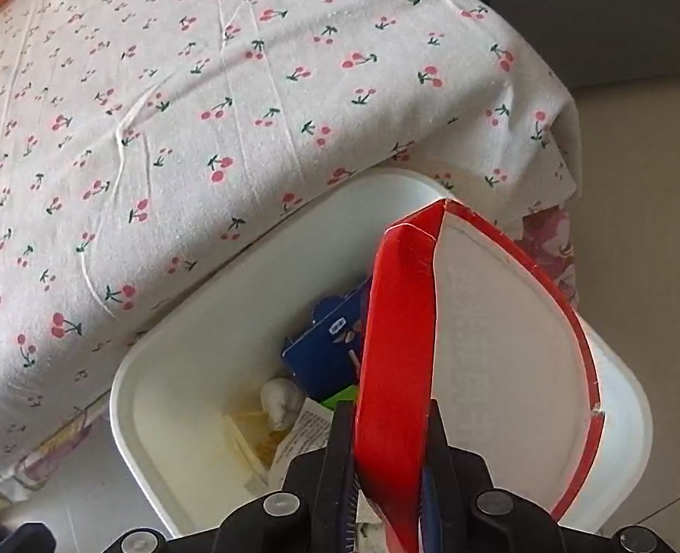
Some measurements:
Q: Please report the distance between the lens and the spot at pixel (575, 83). Measure in inches.
A: 20.3
Q: Identify the one closer to the camera: the spot at pixel (305, 17) or the spot at pixel (622, 157).
A: spot at pixel (305, 17)
Q: which is nearer, the spot at pixel (162, 487) or the spot at pixel (269, 510)
A: spot at pixel (269, 510)
